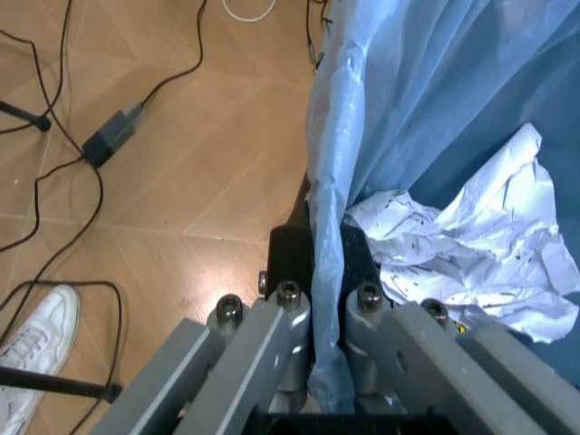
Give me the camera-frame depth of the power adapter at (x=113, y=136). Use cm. 77.5 cm
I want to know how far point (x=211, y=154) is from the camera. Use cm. 82.9 cm
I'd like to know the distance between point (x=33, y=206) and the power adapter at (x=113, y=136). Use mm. 236 mm
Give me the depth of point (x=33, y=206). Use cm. 73.8 cm
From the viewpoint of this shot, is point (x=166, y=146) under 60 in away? yes
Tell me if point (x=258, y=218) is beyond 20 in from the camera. yes
